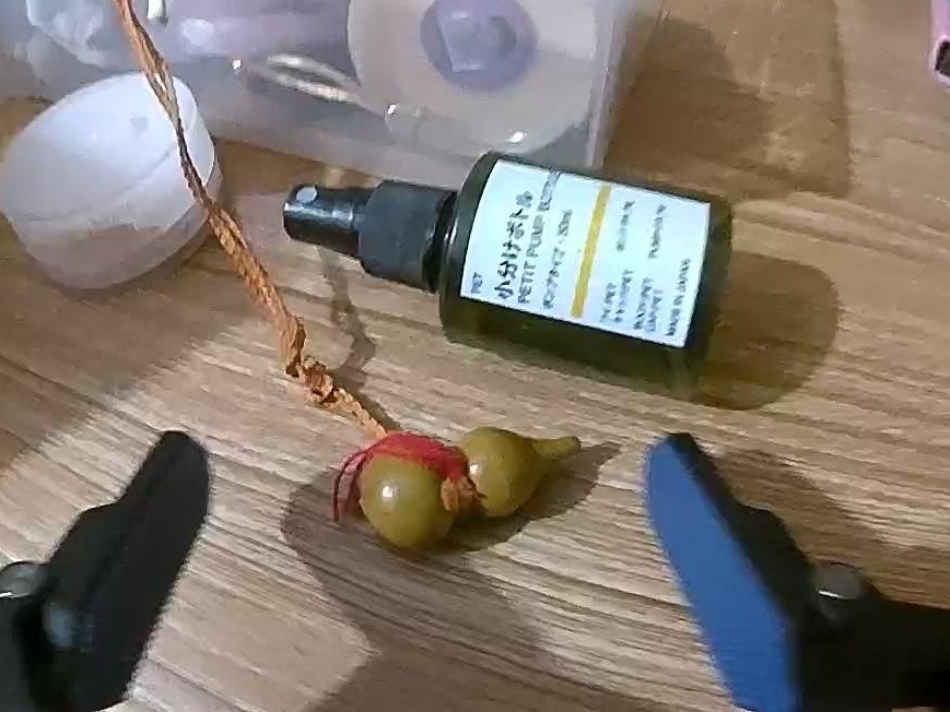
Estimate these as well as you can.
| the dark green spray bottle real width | 3.6 cm |
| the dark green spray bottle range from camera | 11.8 cm |
